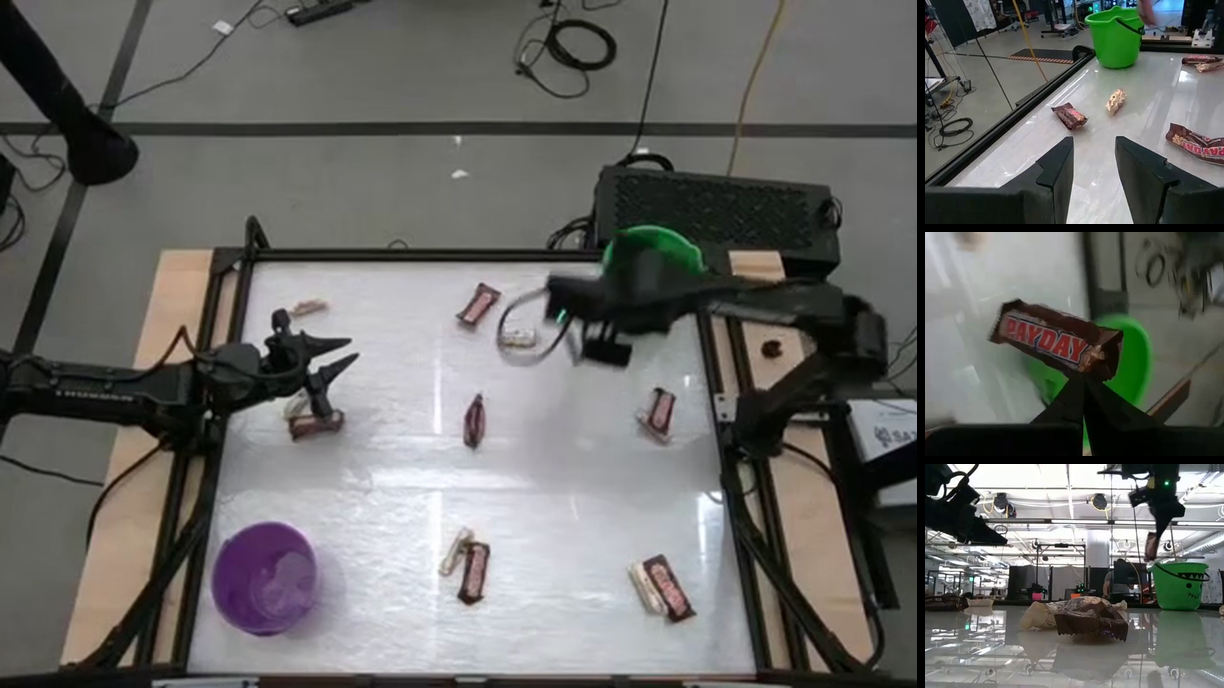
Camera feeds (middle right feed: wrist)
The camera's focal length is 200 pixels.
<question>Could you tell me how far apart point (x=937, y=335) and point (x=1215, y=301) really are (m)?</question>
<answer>3.19 m.</answer>
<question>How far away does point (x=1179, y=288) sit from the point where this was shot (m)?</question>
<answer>2.26 m.</answer>
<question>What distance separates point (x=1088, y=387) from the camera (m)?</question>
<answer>0.08 m.</answer>
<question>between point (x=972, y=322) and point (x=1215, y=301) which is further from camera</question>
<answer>Point (x=1215, y=301).</answer>
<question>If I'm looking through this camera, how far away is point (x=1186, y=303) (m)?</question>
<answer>2.45 m.</answer>
